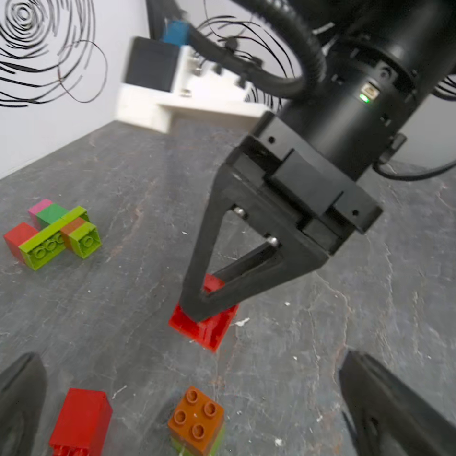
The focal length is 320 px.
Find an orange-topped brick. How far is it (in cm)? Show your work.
Location: (195, 418)
Edges: (173, 412), (217, 441)
Apparent size = √((217 − 173)² + (441 − 412)²) = 53 px
Actual size ≈ 3.7 cm
Distance = focal length × actual size ÷ apparent size = 320 × 3.7 ÷ 53 = 22.3 cm
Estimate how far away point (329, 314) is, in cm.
34.1
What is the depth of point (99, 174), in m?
0.59
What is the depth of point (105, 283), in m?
0.39
